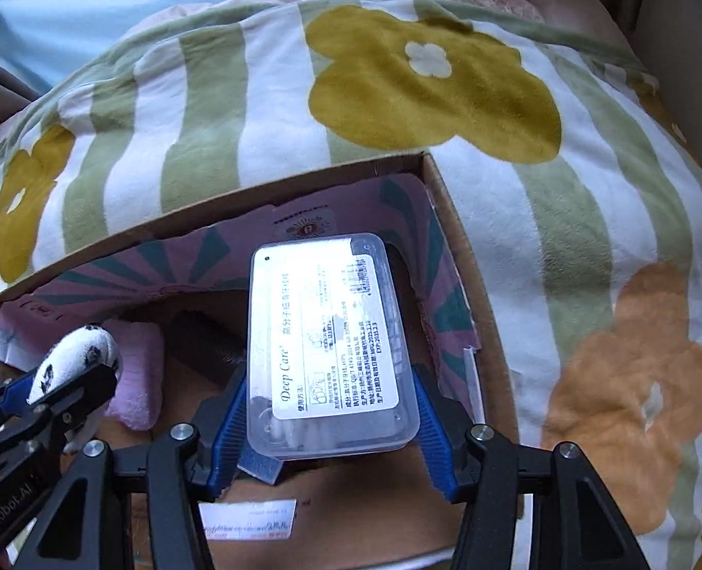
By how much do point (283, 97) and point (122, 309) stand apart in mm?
227

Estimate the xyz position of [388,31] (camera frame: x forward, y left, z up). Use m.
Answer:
(0.250, -0.045, 0.267)

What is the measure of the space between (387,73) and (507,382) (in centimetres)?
26.6

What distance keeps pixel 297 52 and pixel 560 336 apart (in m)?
0.36

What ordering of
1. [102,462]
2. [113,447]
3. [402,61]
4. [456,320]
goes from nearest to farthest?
[102,462]
[456,320]
[113,447]
[402,61]

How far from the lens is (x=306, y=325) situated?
0.355 feet

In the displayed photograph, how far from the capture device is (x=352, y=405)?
0.305 feet

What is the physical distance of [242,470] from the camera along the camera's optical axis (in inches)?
6.38

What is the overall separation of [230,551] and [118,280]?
6.58 inches

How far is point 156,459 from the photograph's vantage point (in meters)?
0.06

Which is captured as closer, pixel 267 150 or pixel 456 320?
pixel 456 320

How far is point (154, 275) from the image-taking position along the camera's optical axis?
162 millimetres

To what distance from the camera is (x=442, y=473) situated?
0.07 metres

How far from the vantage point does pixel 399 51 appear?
24.2 cm

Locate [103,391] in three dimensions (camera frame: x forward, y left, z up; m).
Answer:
(0.108, 0.115, -0.050)

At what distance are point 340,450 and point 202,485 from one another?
1.67 inches

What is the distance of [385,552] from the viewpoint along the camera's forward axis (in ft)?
0.31

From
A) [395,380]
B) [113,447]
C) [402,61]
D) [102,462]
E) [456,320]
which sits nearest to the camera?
[102,462]

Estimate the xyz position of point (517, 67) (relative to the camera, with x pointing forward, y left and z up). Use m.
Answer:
(0.232, -0.175, 0.221)

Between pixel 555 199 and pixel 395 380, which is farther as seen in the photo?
pixel 555 199

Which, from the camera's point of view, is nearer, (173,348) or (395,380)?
(395,380)

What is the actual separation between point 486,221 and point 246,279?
0.16 m

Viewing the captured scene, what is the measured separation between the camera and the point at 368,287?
0.12 metres
